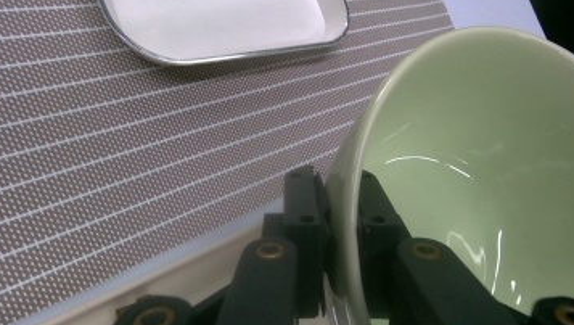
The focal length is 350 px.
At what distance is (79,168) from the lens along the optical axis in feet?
0.51

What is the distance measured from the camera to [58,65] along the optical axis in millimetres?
163

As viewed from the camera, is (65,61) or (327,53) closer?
(65,61)

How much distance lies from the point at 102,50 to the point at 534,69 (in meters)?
0.18

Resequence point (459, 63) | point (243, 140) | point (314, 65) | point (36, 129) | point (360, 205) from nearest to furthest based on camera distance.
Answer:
1. point (360, 205)
2. point (459, 63)
3. point (36, 129)
4. point (243, 140)
5. point (314, 65)

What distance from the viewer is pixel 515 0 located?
16.12 inches

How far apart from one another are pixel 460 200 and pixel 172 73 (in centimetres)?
15.5

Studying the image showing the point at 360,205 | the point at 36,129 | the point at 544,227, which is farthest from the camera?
the point at 36,129

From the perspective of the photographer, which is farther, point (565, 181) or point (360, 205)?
point (565, 181)

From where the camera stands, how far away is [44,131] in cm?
15.4

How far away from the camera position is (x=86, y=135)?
162 mm

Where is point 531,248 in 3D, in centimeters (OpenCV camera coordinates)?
(9.7, 3.4, 13.4)

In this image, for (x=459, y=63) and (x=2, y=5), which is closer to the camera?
(x=459, y=63)

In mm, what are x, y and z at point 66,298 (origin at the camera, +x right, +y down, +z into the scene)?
(-89, 55, 141)

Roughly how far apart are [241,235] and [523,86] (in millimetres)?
134

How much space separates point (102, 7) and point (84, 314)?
0.14 m

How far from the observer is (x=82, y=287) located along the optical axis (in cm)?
14.5

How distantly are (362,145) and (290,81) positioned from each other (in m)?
0.15

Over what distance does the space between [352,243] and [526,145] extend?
8.8cm

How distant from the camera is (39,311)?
0.14m

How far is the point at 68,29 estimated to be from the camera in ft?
0.56

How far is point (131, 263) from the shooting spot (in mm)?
156

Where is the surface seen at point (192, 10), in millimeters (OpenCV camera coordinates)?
(-53, -86, 200)
